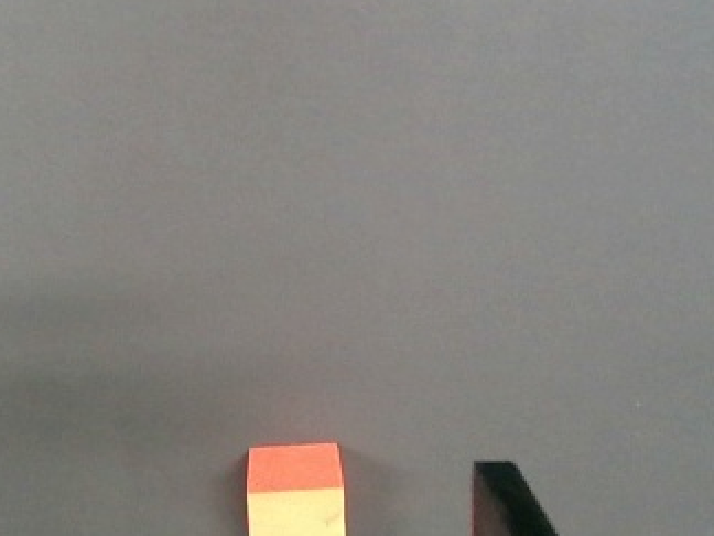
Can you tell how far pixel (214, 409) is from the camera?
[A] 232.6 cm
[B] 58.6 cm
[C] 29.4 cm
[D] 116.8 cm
B
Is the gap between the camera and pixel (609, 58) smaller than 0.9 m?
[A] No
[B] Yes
B
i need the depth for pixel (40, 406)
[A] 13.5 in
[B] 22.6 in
B
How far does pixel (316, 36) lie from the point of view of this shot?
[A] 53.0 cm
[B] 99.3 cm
A
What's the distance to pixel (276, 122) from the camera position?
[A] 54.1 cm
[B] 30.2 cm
A
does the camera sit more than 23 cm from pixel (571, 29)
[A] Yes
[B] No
A
